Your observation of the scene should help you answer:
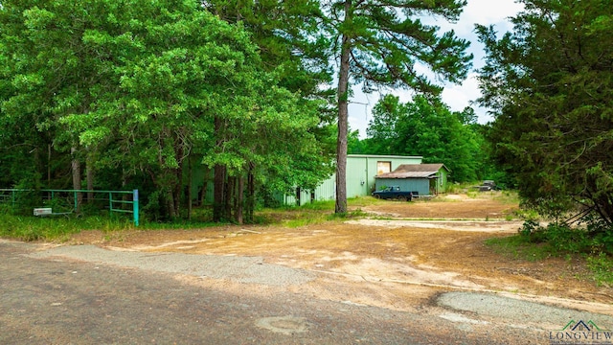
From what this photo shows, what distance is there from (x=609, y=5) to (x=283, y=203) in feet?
63.9

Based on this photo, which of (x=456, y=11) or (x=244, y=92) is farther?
(x=456, y=11)

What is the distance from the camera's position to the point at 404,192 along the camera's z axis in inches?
1156

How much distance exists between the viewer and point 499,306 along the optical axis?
15.8 ft

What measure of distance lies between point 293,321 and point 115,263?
4.55 metres

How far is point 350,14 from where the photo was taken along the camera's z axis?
16.0 m

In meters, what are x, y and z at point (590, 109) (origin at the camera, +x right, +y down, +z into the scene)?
(4.40, -0.97, 6.18)

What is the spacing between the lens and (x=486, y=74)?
28.7 ft

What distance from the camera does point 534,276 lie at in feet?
20.8

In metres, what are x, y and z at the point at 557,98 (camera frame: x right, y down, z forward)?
(4.16, -1.23, 6.60)

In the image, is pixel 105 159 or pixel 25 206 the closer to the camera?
pixel 105 159

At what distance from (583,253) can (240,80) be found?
910 centimetres

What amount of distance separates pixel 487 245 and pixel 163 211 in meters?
10.6

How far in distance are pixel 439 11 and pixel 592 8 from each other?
1009cm

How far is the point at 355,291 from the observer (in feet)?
18.0

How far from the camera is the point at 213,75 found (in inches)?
450

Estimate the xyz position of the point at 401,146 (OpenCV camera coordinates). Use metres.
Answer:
(12.82, -3.54, 53.62)

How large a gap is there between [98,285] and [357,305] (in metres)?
3.71

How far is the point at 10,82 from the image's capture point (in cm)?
1214

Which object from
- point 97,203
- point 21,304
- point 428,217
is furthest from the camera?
point 428,217

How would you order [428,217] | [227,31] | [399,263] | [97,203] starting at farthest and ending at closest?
[428,217] > [97,203] > [227,31] > [399,263]

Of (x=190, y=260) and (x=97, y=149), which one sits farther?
(x=97, y=149)

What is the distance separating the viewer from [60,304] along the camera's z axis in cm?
481
